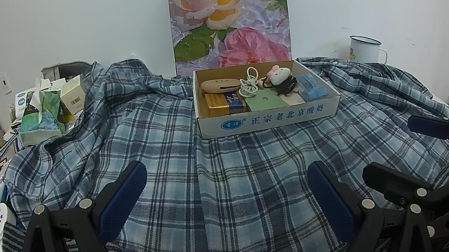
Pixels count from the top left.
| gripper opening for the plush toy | 0.06 meters |
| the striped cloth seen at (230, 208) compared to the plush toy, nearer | the striped cloth |
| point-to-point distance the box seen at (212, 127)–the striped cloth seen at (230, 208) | 0.12 meters |
